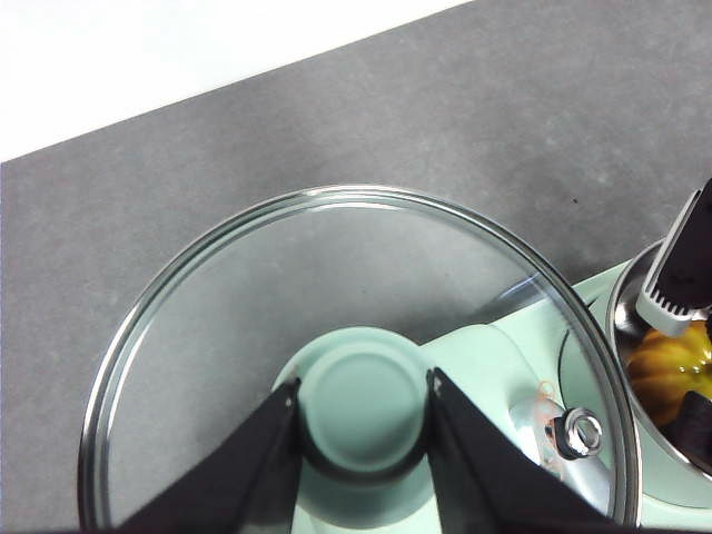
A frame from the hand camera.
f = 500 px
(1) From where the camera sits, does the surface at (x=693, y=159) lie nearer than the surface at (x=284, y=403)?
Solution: no
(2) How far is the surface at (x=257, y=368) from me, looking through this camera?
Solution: 0.413 m
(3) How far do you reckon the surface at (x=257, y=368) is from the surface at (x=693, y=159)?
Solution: 0.465 m
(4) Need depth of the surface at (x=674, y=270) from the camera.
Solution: 0.271 m
